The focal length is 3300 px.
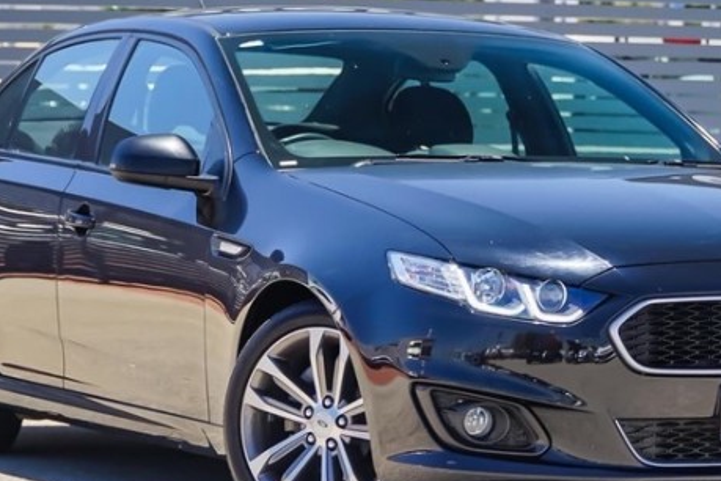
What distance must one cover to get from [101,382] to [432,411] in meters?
2.16

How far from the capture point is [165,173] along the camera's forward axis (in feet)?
31.2

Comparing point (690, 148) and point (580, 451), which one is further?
point (690, 148)

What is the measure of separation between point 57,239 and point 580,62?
1878mm

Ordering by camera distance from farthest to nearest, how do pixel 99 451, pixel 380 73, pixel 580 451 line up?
pixel 99 451
pixel 380 73
pixel 580 451

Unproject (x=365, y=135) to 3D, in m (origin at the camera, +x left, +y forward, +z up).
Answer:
(-0.01, 9.88, 0.31)

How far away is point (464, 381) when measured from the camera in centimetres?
830

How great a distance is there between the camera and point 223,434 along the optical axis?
9194 mm

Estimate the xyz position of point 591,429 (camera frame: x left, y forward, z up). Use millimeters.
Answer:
(-585, 8338, -479)

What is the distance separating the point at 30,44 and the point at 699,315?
11.6 m

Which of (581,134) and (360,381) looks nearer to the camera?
(360,381)

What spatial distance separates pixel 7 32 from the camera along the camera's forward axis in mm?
19580

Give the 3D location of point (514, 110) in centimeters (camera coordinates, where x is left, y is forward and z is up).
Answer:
(-50, 1063, 42)

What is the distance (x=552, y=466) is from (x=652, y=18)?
1225cm

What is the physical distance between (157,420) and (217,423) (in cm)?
51

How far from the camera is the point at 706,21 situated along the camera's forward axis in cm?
2050

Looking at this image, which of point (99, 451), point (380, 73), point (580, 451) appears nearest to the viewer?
point (580, 451)

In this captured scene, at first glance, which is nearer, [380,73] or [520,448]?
[520,448]

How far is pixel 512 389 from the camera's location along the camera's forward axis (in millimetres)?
8287

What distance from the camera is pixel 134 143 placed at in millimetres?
9620

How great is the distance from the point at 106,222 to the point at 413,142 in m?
1.01

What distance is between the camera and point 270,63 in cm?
1020

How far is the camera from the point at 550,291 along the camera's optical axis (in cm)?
835
